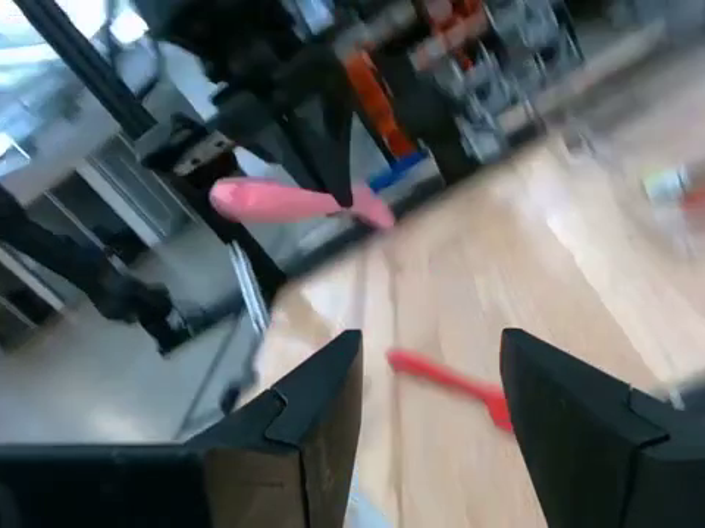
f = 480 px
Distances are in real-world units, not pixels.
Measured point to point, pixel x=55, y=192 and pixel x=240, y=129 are 239.5 in apart.
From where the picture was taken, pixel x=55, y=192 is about 212.3 in away.
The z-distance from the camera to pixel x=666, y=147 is 18.3 in.
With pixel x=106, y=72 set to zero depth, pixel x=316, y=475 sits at -24.2 in.
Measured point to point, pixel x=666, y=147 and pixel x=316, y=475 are 21.2 in apart.
